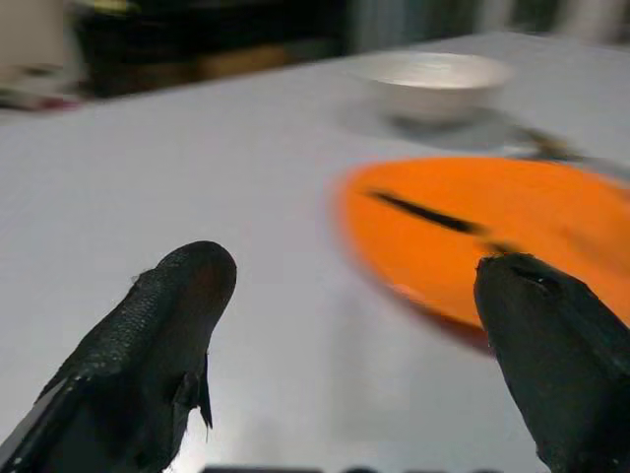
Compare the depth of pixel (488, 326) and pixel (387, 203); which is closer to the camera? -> pixel (488, 326)
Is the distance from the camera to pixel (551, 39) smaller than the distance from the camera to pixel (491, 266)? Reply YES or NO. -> NO
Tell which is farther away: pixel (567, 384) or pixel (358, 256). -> pixel (358, 256)
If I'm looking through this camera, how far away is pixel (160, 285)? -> 73 mm
